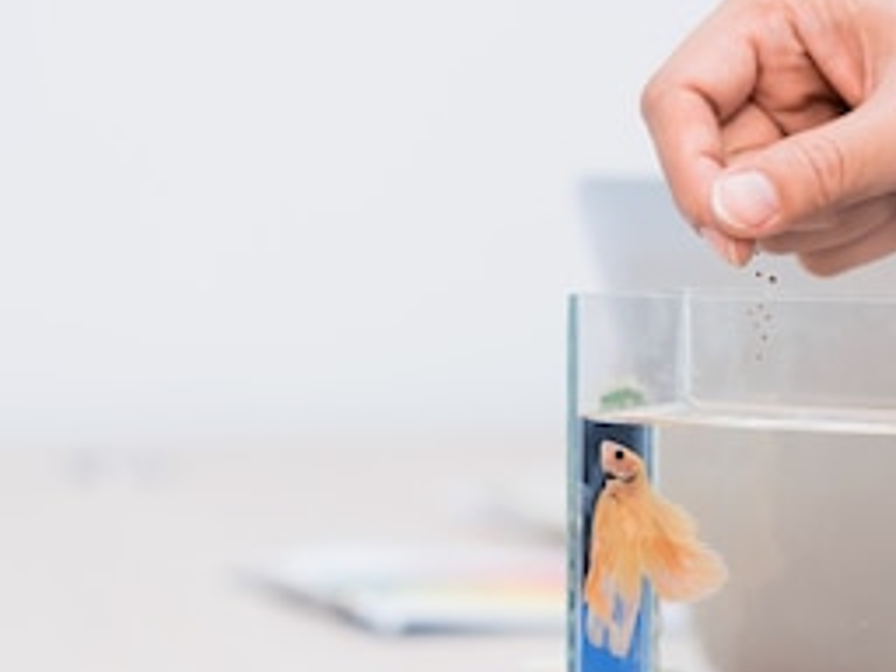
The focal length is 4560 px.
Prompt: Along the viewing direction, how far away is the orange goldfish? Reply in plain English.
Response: The depth at the orange goldfish is 1.32m.

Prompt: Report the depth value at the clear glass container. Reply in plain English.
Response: The depth at the clear glass container is 1.33m.

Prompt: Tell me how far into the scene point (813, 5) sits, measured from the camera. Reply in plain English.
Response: Point (813, 5) sits 1.38m from the camera.

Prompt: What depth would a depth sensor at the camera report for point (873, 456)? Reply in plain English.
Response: The estimated depth of point (873, 456) from the camera is 1.30m.

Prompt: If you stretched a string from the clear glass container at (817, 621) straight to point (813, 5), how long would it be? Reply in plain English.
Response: The estimated distance from point (813, 5) to the clear glass container at (817, 621) is 0.19m.

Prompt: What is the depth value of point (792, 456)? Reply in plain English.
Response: From the look of it, point (792, 456) is 1.31m from the camera.

